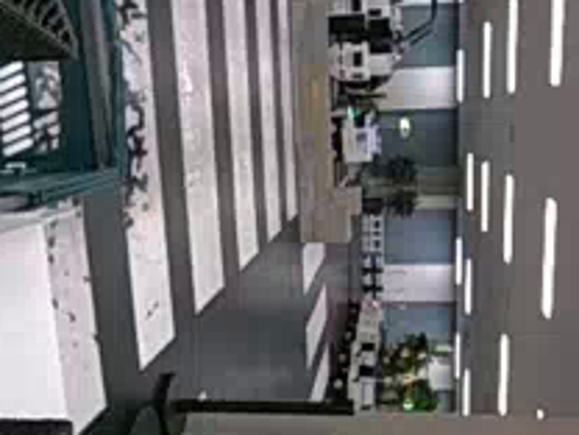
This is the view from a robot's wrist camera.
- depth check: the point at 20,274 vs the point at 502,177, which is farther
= point at 502,177
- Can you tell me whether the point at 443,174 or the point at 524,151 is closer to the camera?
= point at 524,151
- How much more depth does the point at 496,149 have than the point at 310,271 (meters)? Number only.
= 1.79
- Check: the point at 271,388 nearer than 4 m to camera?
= no
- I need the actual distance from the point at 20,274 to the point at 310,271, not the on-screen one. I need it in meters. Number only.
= 6.77
